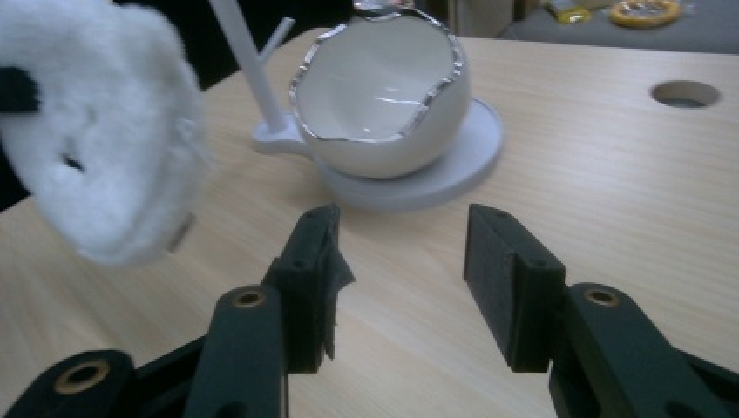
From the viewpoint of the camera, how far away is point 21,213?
1.335 ft

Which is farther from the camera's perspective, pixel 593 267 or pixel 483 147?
pixel 483 147

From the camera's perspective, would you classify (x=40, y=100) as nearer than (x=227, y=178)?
Yes

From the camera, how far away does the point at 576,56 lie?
0.418 metres

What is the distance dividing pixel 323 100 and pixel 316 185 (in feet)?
0.258

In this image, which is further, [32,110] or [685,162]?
[685,162]

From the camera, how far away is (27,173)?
0.664ft

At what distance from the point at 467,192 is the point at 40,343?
1.097ft

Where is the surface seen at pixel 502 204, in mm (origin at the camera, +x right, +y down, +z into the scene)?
(100, -3, 281)

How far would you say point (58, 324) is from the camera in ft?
0.924

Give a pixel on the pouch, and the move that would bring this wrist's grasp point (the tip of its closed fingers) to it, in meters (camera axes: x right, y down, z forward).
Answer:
[96,138], offset (-0.142, -0.041, 0.071)

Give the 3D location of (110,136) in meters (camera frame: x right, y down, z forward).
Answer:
(-0.123, -0.034, 0.179)

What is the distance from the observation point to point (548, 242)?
0.249m

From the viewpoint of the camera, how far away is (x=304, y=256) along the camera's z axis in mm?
76

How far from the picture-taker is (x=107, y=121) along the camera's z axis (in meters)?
0.178

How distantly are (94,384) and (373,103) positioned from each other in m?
0.293

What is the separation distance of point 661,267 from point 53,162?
0.343 meters

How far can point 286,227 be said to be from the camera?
311 millimetres
